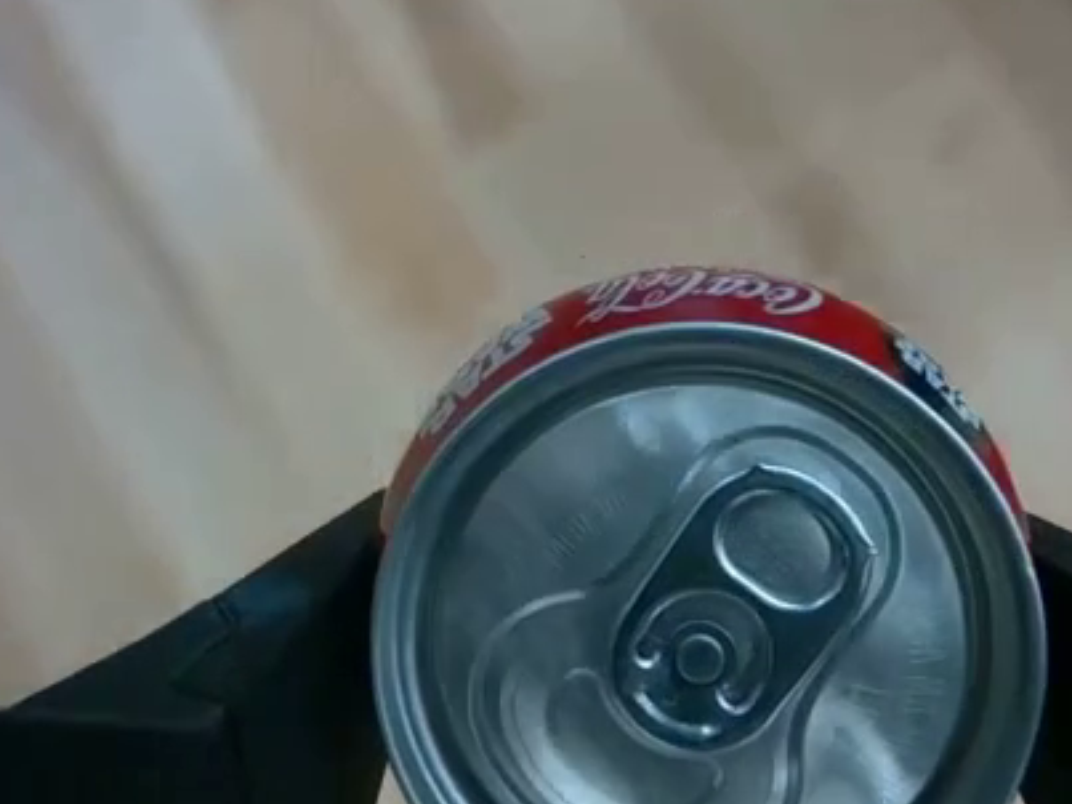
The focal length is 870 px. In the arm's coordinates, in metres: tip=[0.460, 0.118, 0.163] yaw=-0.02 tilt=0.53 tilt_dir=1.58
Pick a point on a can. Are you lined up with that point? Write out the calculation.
Can: at (708, 605)
Where the gripper would land: (706, 534)
Gap right in the image ≈ -0.003 m
Gap up in the image ≈ -0.006 m
Image right, in the arm's axes = (cos(yaw), sin(yaw)) = (cos(-0.02), sin(-0.02)) = (1.000, -0.020)
Image up, in the arm's axes = (-sin(yaw), cos(yaw)) = (0.020, 1.000)
Move = gap right × image right + gap up × image up = -0.003 × (1.000, -0.020) + (-0.006) × (0.020, 1.000) = (-0.003, -0.006) m
Goal = tip + move = (0.460, 0.118) + (-0.003, -0.006) = (0.457, 0.112) m
Distance to move = √((-0.003)² + (-0.006)²) = 0.007 m
Lined up (within 0.02 m)? 0.007 < 0.02, so yes
